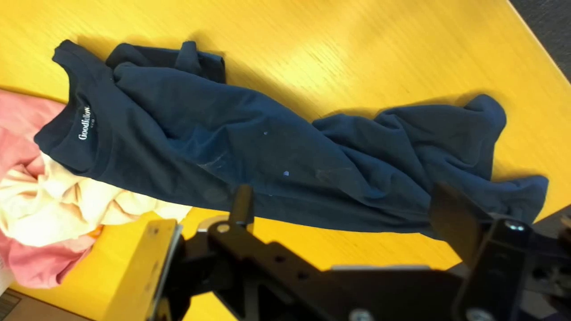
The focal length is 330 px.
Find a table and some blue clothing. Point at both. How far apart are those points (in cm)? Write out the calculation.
Table: at (379, 54), depth ~ 34.0 cm
Blue clothing: at (281, 146), depth ~ 35.3 cm
Gap in the image plane ~ 14.0 cm
Depth gap = 35.3 - 34.0 = 1.3 cm
Distance = sqrt(gap in the image plane**2 + depth gap**2) = sqrt(14.0**2 + 1.3**2) = 14.1 cm
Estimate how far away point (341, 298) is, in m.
0.07
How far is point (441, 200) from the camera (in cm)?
15.2
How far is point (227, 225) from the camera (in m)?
0.12
